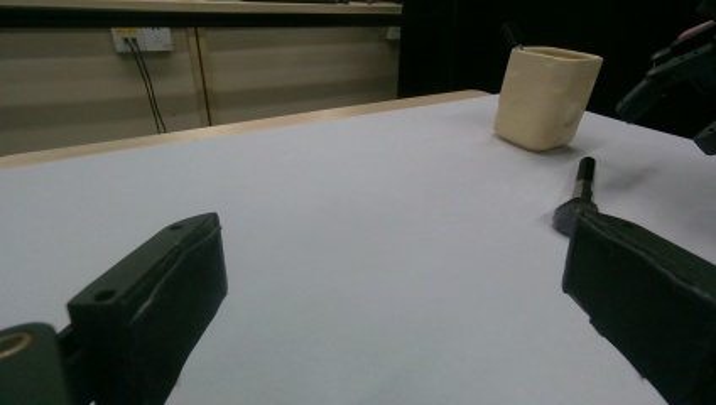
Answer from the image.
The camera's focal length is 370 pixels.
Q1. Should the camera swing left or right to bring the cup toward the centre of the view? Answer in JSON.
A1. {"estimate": "right"}

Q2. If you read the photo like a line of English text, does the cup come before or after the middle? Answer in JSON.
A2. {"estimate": "after"}

